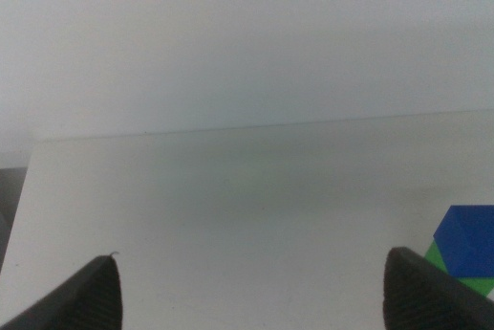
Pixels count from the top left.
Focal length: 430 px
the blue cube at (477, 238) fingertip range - 0.346 m
